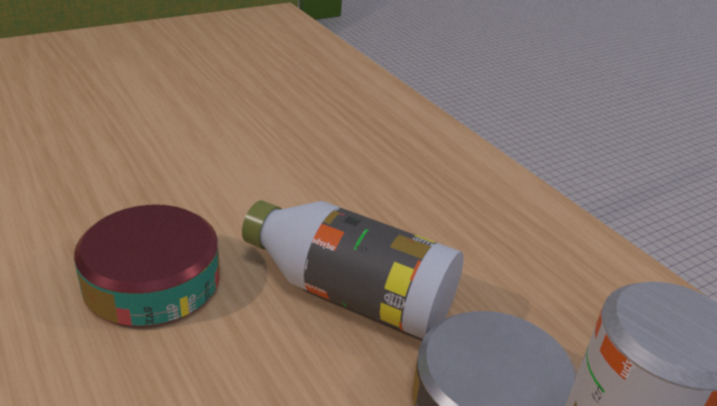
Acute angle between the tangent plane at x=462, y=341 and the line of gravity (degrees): 90 degrees
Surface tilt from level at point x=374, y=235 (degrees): 8 degrees
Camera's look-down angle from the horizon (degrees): 35 degrees
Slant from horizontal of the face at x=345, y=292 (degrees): 89 degrees
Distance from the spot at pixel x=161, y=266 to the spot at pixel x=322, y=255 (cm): 9cm
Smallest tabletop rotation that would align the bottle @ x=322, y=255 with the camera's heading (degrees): 65 degrees
